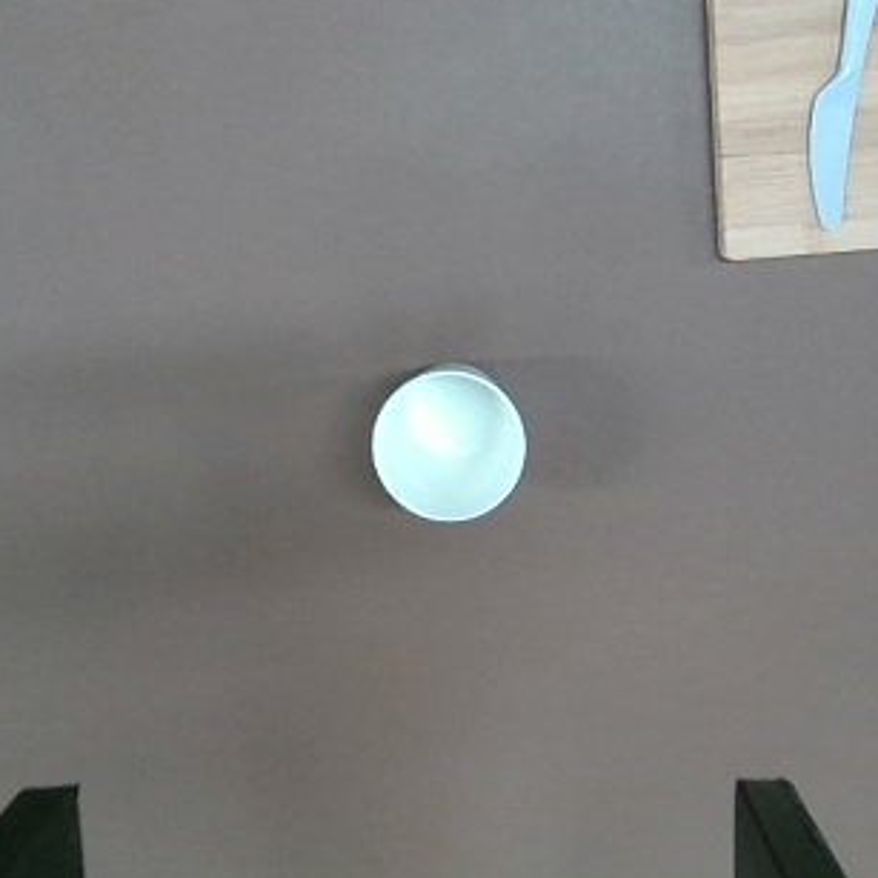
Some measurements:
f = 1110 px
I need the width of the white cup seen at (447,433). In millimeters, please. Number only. 77
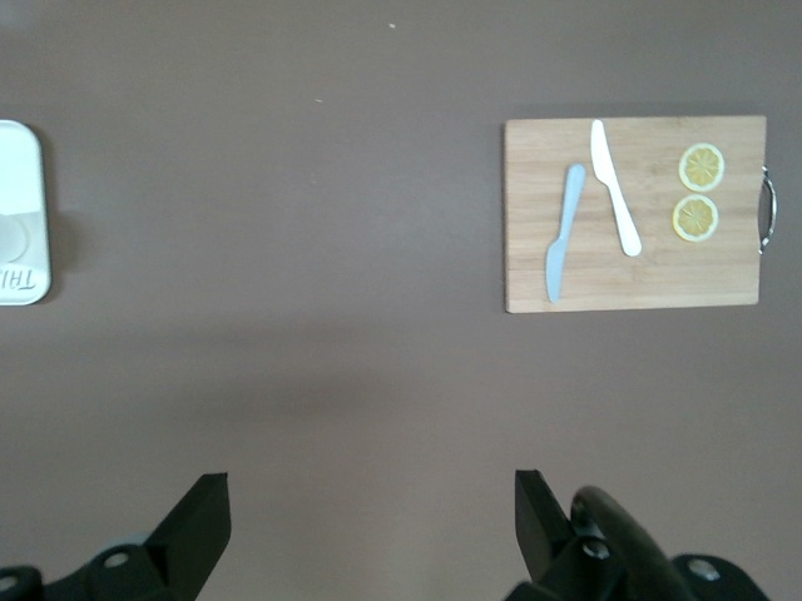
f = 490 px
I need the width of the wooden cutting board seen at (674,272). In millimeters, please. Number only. 331
